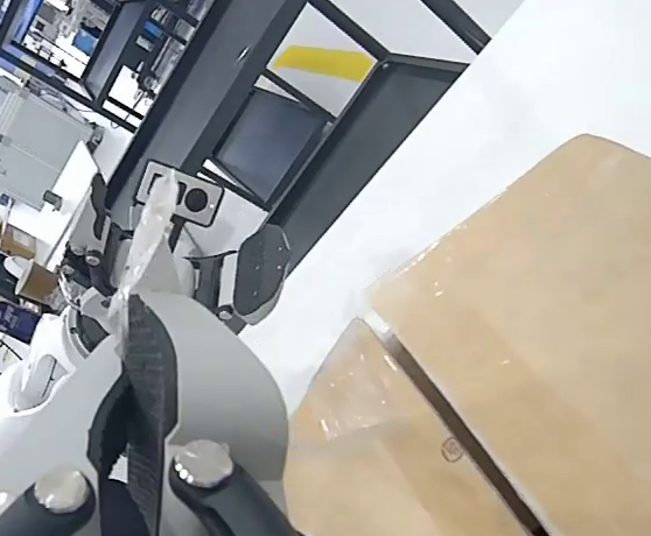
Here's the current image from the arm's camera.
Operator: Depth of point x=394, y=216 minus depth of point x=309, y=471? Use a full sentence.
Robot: Taking point x=309, y=471 as the reference, point x=394, y=216 is farther away by 308 mm.
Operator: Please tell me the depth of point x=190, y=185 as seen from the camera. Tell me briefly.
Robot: Judging by eye, point x=190, y=185 is 410 mm from the camera.
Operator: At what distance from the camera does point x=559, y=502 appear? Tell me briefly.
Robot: Looking through the camera, point x=559, y=502 is about 193 mm away.
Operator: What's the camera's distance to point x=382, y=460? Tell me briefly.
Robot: Measured from the camera, point x=382, y=460 is 261 mm away.
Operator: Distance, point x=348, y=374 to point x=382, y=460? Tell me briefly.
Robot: The straight-line distance between point x=348, y=374 and point x=382, y=460 is 47 mm.
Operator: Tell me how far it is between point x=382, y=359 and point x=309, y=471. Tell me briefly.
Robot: The estimated distance from point x=309, y=471 to point x=382, y=359 is 72 mm.
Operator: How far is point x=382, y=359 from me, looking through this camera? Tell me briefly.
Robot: The camera is separated from point x=382, y=359 by 280 mm.
